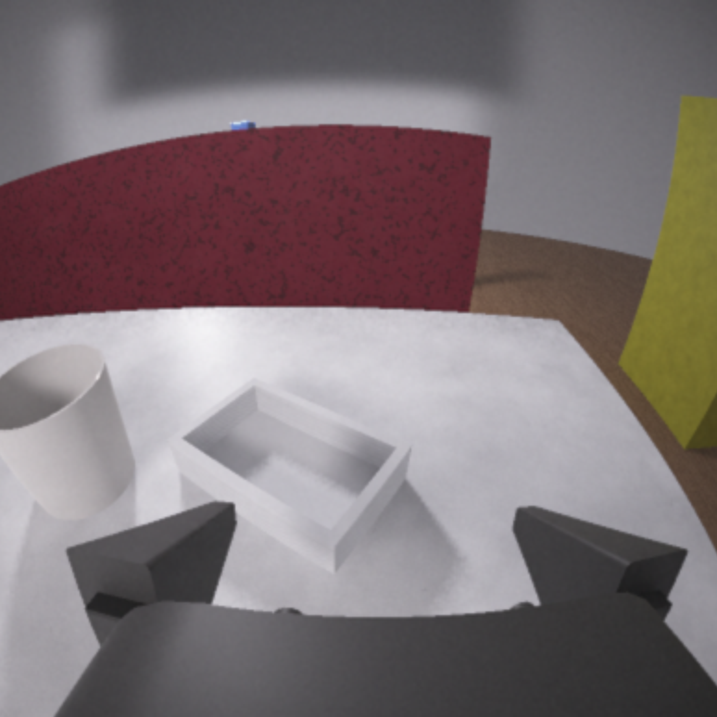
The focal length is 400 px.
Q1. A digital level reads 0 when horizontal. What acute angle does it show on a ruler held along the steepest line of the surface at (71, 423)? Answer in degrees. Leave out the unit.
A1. 88

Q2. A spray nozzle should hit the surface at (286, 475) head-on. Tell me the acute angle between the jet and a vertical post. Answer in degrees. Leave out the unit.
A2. 0

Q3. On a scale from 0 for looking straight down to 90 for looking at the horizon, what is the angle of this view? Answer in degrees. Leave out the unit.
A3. 58

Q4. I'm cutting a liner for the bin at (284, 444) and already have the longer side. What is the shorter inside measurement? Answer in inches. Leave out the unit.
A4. 2.1

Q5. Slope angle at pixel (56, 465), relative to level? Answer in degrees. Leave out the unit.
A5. 86

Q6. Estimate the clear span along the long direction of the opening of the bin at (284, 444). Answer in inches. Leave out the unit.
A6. 3.4

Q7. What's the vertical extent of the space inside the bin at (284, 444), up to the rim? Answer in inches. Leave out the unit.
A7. 0.7

